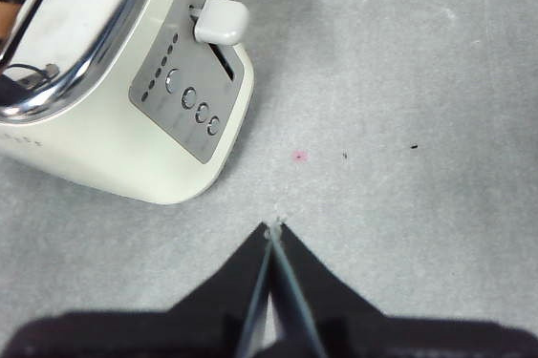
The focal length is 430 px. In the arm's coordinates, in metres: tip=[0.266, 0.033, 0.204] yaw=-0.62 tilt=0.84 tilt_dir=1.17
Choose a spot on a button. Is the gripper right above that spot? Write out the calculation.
Button: at (222, 20)
Going straight down, the gripper lands at: (342, 300)
Error right in the image ≈ -0.046 m
Error up in the image ≈ 0.137 m
Image right, in the arm's axes = (cos(yaw), sin(yaw)) = (cos(-0.62), sin(-0.62)) = (0.814, -0.581)
Image up, in the arm's axes = (-sin(yaw), cos(yaw)) = (0.581, 0.814)
Move = error right · image right + error up · image up = -0.046 · (0.814, -0.581) + 0.137 · (0.581, 0.814) = (0.042, 0.138) m
Goal = tip + move = (0.266, 0.033) + (0.042, 0.138) = (0.308, 0.171) m
Length of the move = √(0.042² + 0.138²) = 0.144 m
Lined up (within 0.02 m)? 0.144 ≥ 0.02, so no
